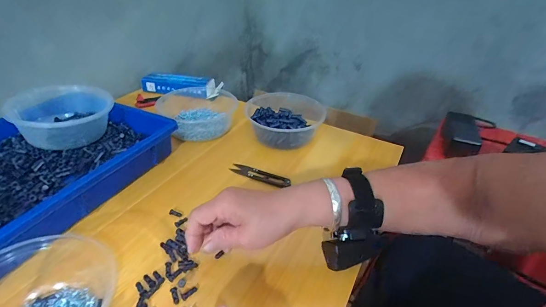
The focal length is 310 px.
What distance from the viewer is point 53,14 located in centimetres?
55.7

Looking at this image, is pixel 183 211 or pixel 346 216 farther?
pixel 183 211

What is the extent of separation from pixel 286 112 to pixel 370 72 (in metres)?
0.460

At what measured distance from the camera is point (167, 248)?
14.20 inches

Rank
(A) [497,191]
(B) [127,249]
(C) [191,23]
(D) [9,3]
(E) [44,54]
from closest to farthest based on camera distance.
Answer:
(A) [497,191], (B) [127,249], (D) [9,3], (E) [44,54], (C) [191,23]

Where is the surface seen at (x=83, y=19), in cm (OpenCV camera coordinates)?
(-37.1, -26.4, 60.6)

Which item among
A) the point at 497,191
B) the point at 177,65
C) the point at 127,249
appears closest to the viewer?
the point at 497,191

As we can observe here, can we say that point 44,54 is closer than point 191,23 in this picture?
Yes

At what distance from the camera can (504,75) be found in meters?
0.790

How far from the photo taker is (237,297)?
1.052 ft

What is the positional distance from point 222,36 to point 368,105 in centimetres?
54.9

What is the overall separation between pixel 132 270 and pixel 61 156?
0.253m

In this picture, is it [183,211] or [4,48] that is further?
[4,48]

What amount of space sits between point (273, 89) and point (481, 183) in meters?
0.980

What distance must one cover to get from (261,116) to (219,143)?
3.58 inches

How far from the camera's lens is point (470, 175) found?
0.306 metres

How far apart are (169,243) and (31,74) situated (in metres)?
0.417

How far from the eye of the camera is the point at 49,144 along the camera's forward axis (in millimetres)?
480

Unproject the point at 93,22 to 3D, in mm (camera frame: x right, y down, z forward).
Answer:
(-363, -265, 623)

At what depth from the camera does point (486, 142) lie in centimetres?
67.2

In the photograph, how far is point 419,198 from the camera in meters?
0.303

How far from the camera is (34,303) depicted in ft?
0.970

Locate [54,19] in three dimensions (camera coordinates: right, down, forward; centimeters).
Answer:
(-39.7, -24.2, 56.0)
